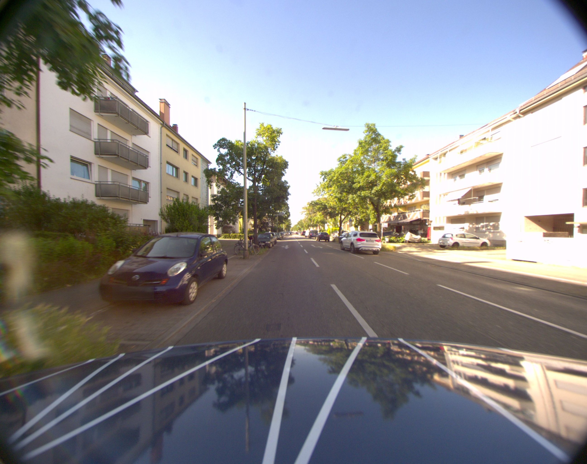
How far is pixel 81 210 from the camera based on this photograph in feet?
31.2

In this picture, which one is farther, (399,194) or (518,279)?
(399,194)

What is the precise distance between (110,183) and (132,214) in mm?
2771

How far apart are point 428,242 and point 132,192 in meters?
33.2

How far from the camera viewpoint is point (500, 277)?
8.21 meters

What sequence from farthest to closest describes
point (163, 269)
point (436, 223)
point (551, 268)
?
1. point (436, 223)
2. point (551, 268)
3. point (163, 269)

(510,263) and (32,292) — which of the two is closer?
(32,292)

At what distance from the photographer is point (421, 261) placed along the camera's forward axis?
1273 cm

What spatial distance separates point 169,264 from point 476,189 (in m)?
27.7

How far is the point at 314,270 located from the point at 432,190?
27.0m

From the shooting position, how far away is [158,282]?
12.9 ft

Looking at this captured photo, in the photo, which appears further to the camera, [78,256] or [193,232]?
[193,232]

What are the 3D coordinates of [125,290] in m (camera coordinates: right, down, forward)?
(-3.06, 1.02, 3.72)

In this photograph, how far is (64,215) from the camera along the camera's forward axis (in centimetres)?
864

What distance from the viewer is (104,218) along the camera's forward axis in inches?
392

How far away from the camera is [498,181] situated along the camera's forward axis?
18.8 m

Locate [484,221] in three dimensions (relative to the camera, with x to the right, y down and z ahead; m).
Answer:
(19.18, -1.30, 20.88)

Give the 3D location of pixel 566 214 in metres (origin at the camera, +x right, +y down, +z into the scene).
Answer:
(19.27, -1.38, 14.63)

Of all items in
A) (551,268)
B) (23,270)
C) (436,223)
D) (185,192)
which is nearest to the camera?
(23,270)

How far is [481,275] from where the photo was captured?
28.2 ft

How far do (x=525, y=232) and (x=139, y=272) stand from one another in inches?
1031

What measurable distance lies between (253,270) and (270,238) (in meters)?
11.5

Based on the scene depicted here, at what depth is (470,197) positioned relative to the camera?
22.4m
